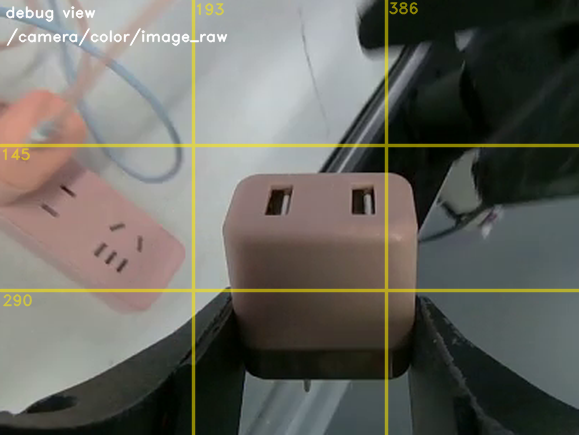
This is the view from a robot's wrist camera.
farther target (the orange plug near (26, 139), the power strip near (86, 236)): power strip
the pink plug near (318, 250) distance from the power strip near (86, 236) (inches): 7.7
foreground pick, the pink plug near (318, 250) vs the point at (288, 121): pink plug near (318, 250)
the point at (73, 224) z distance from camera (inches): 11.0
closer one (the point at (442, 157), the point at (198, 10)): point at (198, 10)
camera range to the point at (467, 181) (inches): 18.9
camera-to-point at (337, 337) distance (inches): 4.9
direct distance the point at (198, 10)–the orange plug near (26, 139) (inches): 7.3
